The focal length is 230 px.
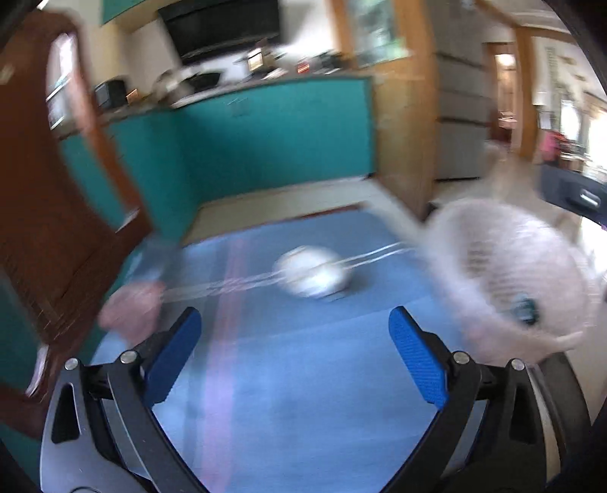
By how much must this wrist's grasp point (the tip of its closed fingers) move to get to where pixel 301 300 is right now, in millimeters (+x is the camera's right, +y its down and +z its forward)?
(9, 27, 123)

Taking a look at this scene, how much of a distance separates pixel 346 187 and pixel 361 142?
13.59 inches

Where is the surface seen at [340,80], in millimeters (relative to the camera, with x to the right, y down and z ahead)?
(296, -1044, 1193)

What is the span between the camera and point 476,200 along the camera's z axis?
0.281 meters

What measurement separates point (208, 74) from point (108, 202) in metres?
1.164

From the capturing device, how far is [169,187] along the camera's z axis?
112.5cm

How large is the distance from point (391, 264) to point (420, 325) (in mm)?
94

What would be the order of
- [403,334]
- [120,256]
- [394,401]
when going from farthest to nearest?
1. [120,256]
2. [394,401]
3. [403,334]

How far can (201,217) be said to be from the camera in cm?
147.1

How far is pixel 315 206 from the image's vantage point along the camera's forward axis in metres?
1.397

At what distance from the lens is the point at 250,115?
1.279 meters

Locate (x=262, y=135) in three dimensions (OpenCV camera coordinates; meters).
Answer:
(-0.198, -0.691, 1.364)

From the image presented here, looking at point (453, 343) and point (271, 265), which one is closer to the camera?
point (453, 343)

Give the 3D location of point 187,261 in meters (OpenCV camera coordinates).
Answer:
(-0.172, 0.027, 0.350)

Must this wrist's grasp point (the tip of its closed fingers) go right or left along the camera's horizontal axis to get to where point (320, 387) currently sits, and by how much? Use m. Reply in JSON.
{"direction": "right", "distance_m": 0.023}

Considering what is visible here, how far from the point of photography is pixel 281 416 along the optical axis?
15.2cm

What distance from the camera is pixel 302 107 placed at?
4.211ft

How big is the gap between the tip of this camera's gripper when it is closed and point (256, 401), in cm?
11.1

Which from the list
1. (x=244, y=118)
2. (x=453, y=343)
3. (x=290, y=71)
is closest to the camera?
(x=453, y=343)

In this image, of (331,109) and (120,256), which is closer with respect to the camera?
(120,256)

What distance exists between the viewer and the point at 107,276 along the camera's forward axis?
9.53 inches

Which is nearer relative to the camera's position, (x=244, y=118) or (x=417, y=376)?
(x=417, y=376)

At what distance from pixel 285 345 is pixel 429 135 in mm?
1051

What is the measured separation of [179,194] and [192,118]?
50.6 cm

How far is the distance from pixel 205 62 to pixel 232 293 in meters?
1.915

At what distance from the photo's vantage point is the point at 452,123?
1201 mm

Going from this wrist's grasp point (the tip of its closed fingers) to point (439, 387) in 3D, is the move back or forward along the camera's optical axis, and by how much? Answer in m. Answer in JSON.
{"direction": "back", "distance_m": 0.076}
